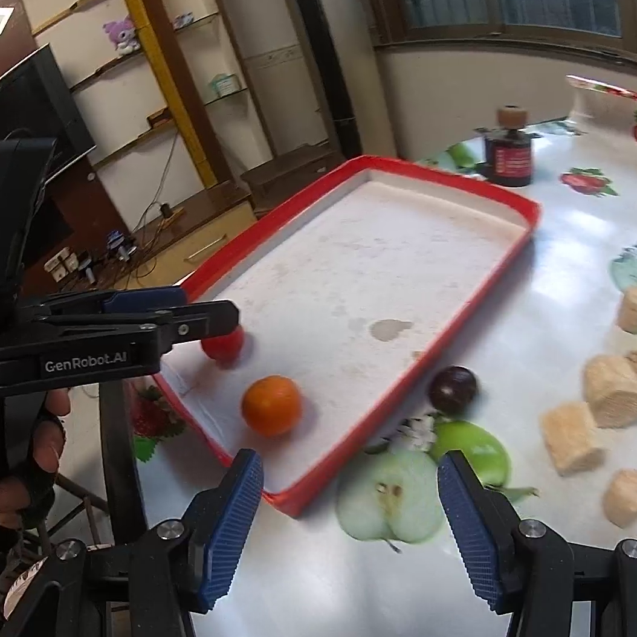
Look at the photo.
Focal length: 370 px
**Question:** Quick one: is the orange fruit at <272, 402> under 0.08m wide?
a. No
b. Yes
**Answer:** b

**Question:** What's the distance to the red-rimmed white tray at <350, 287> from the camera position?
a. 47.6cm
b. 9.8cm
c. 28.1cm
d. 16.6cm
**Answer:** c

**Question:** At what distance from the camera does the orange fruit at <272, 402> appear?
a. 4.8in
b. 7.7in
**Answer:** b

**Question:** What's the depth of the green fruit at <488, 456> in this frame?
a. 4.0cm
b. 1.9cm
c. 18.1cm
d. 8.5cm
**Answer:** c

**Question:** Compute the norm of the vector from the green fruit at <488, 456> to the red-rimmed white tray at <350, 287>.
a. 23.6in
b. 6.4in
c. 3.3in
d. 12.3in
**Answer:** b

